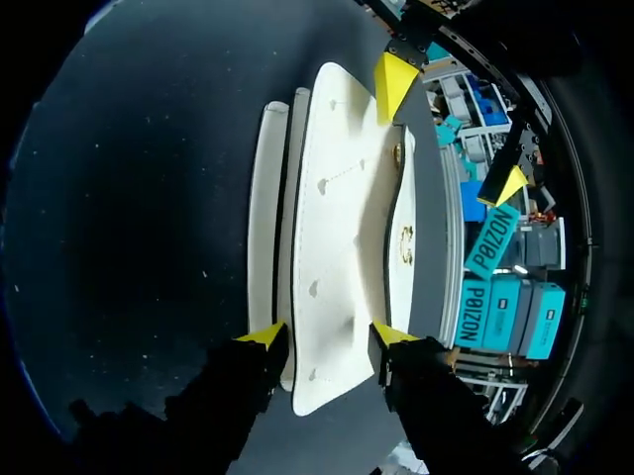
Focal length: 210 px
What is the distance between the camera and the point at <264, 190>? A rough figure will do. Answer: Maybe 13 centimetres.
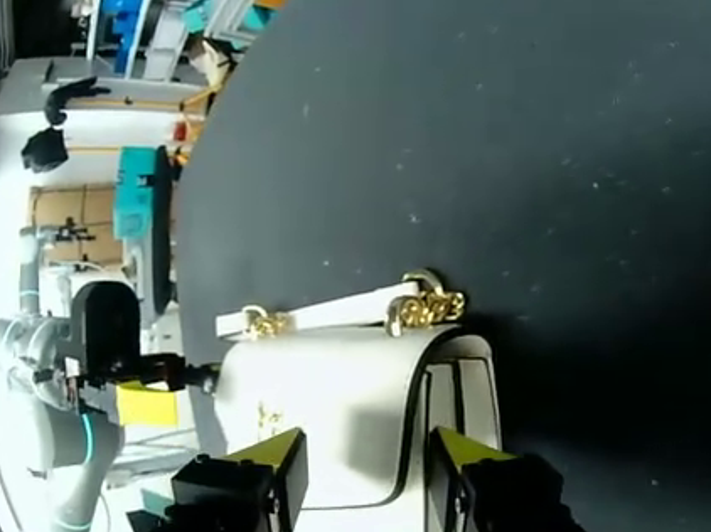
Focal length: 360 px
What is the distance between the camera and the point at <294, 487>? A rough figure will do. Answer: Maybe 9 centimetres.
